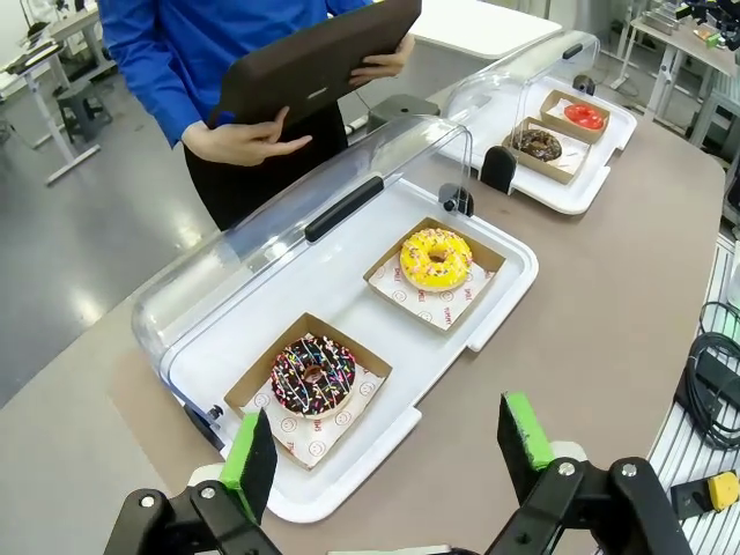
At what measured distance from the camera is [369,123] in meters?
1.76

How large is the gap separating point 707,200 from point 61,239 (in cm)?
283.3

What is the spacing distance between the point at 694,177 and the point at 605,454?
2.209ft

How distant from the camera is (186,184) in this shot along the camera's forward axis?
85.82 inches

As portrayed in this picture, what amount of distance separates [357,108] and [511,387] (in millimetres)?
2340

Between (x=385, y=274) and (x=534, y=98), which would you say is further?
(x=534, y=98)

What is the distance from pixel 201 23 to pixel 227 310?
495 millimetres

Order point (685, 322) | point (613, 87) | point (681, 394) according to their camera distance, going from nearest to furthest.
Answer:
point (685, 322) < point (681, 394) < point (613, 87)

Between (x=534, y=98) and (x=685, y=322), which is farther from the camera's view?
(x=534, y=98)

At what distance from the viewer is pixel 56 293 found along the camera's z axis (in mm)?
1752

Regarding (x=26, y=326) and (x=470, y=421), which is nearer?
(x=470, y=421)

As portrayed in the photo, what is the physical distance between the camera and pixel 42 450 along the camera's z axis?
4.035ft

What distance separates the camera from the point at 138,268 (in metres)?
1.83

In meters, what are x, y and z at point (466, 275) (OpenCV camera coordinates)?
(0.125, -0.010, 0.528)

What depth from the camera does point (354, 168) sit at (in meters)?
0.42

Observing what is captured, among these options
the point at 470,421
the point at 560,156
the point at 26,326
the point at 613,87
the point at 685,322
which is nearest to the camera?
the point at 470,421

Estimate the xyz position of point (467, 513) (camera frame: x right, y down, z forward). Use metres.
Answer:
(0.101, 0.237, 0.377)

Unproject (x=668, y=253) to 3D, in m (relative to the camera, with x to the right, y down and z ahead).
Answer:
(0.497, -0.049, 0.569)

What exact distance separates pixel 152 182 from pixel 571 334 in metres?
2.43

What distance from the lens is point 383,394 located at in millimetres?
457

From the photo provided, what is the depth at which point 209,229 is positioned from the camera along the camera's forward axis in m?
1.96

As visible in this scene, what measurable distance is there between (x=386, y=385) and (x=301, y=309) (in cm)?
15.2

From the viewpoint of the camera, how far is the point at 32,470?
1.17 metres
